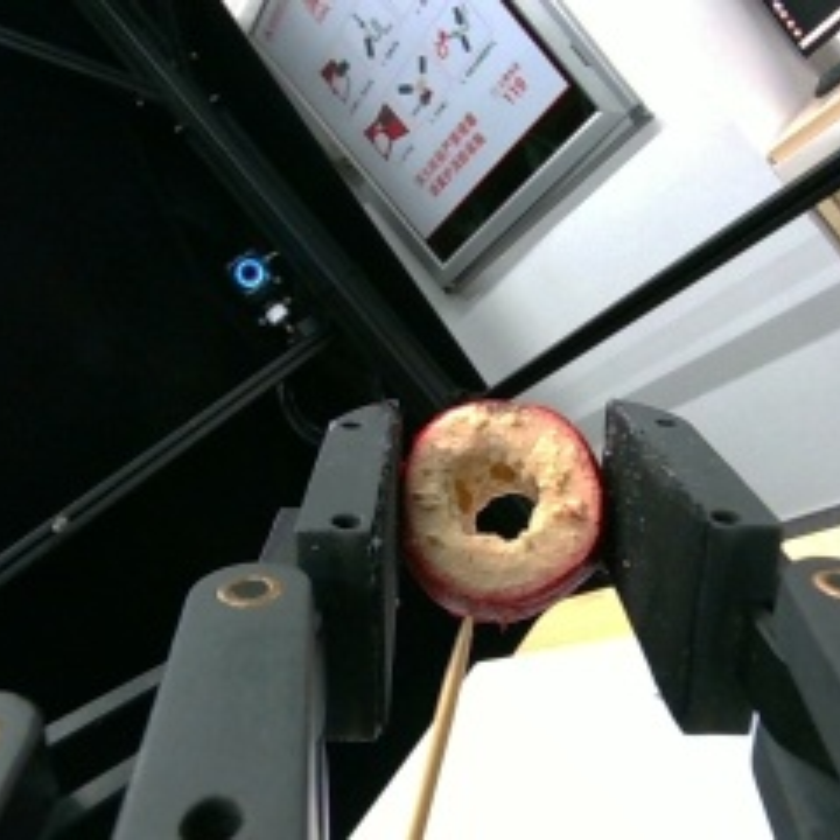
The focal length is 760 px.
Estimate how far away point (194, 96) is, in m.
1.504
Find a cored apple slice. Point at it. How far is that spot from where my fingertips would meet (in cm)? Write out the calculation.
Where the fingertips would meet: at (499, 464), depth: about 11.2 cm
Cored apple slice: at (498, 453), depth: about 8.9 cm
Ahead = object depth - fingertip depth = 8.9 - 11.2 = -2.3 cm
Right of the fingertips: about -0.2 cm
Down from the fingertips: about -0.3 cm
Total distance = sqrt(ahead^2 + right^2 + down^2) = sqrt((-2.3)^2 + (-0.2)^2 + (-0.3)^2) = 2.3 cm
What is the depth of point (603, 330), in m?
1.264
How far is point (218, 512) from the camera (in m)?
1.431
